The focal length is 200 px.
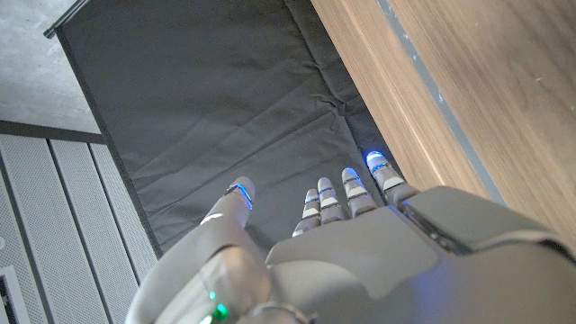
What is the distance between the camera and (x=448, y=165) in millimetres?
262

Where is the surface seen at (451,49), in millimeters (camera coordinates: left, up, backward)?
(-141, 98, -173)

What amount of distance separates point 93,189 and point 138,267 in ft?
1.71

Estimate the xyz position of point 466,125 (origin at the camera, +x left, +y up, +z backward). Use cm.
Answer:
(-17.6, 4.2, -19.8)

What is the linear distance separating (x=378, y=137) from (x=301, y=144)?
8.02 inches

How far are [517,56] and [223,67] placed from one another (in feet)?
2.05

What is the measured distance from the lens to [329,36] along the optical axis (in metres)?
0.51

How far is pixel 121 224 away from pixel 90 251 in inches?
7.72

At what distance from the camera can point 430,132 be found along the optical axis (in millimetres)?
269

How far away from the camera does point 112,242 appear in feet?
3.91

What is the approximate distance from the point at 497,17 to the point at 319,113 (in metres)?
0.43

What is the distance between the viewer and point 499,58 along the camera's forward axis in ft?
0.45

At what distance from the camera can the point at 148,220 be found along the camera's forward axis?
0.70 m

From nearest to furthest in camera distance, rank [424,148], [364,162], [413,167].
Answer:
[424,148] → [413,167] → [364,162]

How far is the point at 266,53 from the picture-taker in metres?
0.57

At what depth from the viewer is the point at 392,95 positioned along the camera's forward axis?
0.32 m

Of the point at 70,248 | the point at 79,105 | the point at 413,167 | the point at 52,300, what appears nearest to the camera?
the point at 413,167

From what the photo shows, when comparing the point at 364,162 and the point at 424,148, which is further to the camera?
the point at 364,162

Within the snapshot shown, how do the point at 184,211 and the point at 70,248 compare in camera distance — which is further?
the point at 70,248

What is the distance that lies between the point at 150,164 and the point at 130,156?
0.289ft

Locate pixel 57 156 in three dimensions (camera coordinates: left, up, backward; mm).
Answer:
(1341, 84, -1154)

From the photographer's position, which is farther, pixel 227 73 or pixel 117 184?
pixel 117 184

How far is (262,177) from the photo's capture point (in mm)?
599
